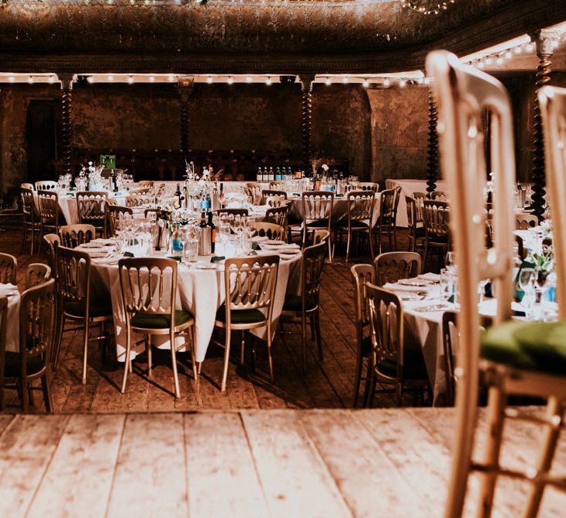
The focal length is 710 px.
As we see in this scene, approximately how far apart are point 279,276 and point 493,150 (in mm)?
3784

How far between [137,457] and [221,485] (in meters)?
0.37

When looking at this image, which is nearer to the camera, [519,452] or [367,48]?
[519,452]

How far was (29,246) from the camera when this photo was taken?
1148 cm

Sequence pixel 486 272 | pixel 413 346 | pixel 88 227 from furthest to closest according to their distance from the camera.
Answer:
pixel 88 227 → pixel 413 346 → pixel 486 272

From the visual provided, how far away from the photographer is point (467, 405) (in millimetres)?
1570

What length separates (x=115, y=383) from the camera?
5.18 metres

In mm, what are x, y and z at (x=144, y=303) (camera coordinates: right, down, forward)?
(-985, 317, 5020)

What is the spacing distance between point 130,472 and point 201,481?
26 cm

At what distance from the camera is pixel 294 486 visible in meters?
2.30

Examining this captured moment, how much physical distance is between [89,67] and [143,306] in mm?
10267

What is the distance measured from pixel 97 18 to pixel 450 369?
12.1 meters

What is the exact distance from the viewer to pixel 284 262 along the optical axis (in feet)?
18.3

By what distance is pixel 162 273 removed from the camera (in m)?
4.89

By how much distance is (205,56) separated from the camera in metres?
14.2

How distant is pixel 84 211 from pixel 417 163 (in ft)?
28.8

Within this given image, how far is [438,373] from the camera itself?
12.7 ft

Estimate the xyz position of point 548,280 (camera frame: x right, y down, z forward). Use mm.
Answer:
(1474, 118, 3914)

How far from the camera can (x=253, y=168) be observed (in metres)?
16.6

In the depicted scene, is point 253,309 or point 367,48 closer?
point 253,309

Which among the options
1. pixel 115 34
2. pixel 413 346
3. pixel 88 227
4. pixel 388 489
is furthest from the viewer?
pixel 115 34

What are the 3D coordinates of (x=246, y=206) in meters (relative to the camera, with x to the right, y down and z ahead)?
(-0.50, -0.73, 9.85)

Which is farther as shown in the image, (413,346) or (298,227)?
(298,227)
